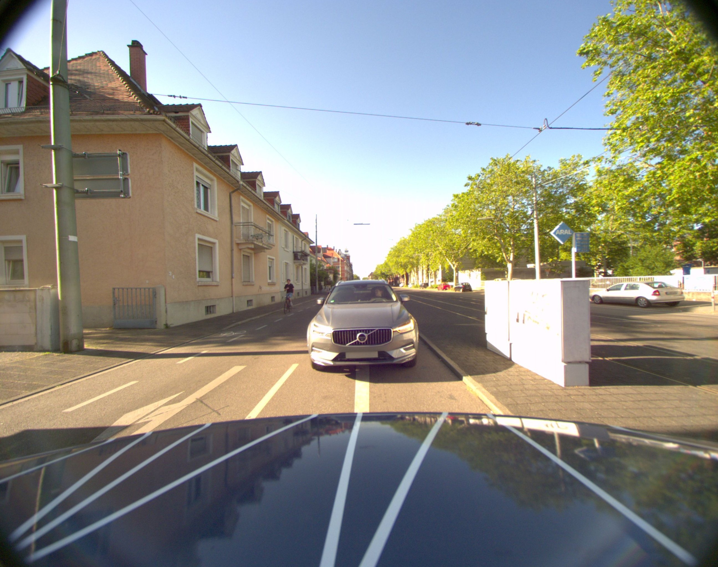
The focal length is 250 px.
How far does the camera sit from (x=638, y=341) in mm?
5955

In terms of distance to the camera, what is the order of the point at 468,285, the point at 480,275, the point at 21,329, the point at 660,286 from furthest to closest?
the point at 480,275, the point at 468,285, the point at 660,286, the point at 21,329

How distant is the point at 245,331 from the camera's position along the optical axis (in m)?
9.81

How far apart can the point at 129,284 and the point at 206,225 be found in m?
3.96

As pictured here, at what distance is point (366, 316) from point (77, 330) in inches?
275

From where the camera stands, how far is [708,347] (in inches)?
215

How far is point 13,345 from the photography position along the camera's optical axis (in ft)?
19.0

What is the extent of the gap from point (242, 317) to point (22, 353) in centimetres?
734

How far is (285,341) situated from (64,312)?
5.03 metres

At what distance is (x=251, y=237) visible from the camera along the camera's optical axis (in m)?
16.4

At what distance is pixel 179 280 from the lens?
10.0 meters

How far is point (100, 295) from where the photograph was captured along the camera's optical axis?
365 inches

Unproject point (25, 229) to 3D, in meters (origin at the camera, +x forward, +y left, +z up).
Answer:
(9.20, 12.24, 2.06)

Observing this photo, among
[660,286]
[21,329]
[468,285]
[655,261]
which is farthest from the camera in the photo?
[468,285]

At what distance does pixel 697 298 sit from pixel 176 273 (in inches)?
1073

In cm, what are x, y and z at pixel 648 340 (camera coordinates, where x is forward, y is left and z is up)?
(608, -694, -130)

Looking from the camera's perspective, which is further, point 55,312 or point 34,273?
point 34,273

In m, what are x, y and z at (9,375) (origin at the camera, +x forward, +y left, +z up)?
(4.81, 6.69, -1.71)

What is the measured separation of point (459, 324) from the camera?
29.9 feet

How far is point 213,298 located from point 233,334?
4.03m

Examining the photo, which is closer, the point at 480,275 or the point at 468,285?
the point at 468,285

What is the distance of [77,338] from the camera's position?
599 cm

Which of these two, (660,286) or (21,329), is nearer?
(21,329)
